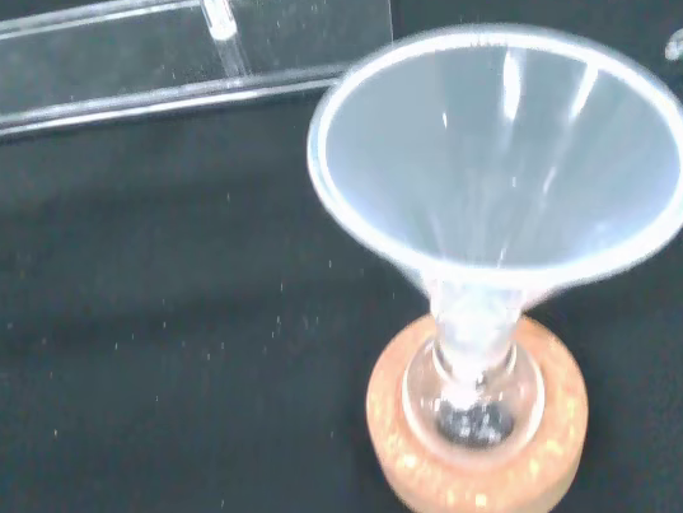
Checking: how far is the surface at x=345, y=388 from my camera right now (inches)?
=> That's 13.0 in.
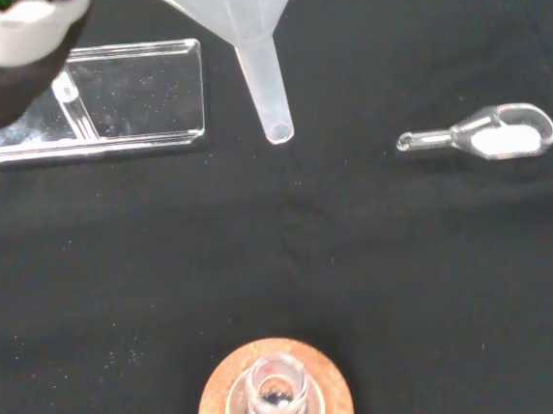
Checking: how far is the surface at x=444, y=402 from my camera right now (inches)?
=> That's 13.0 in.
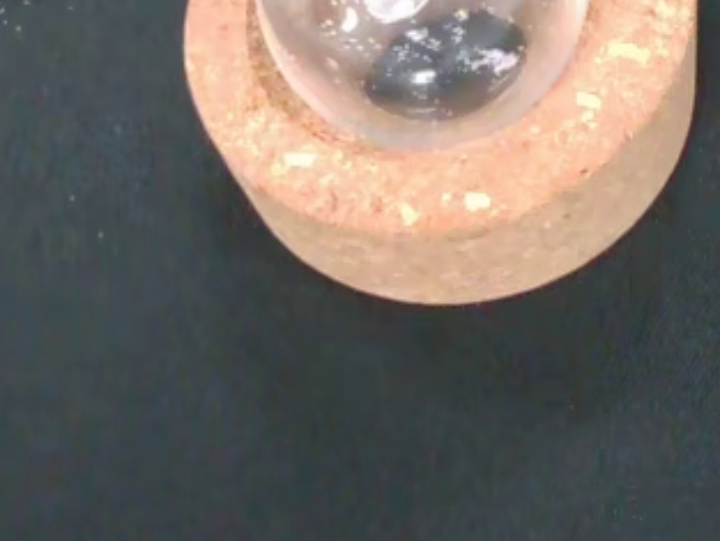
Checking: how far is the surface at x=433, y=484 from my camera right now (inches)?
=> That's 8.4 in.
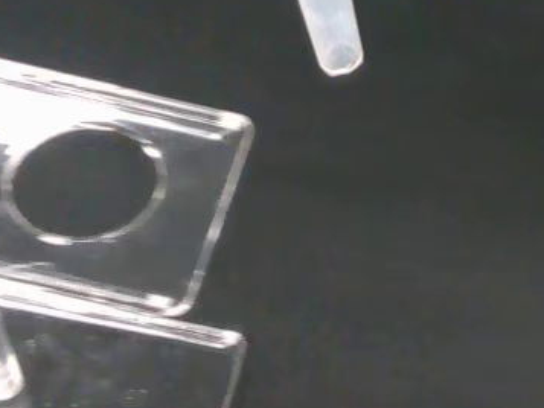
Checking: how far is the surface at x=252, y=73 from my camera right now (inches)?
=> That's 22.1 in.
